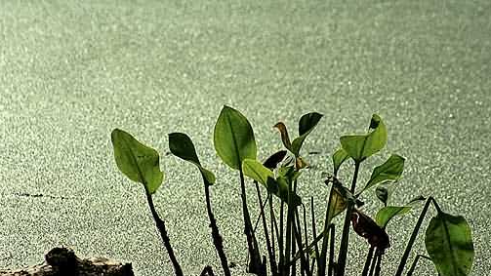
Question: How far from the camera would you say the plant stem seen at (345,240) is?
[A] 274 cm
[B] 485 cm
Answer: A

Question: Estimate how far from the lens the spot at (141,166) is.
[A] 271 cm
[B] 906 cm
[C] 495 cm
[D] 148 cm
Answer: A

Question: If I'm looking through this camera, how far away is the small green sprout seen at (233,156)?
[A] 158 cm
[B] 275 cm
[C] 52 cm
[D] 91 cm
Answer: B

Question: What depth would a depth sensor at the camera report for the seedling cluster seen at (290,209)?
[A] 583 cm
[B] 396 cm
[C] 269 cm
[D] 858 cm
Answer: C

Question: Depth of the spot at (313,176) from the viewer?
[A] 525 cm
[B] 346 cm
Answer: B

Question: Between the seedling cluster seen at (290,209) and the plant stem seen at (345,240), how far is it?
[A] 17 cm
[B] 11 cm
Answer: B

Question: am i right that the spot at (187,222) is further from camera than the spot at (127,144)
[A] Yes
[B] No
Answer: A

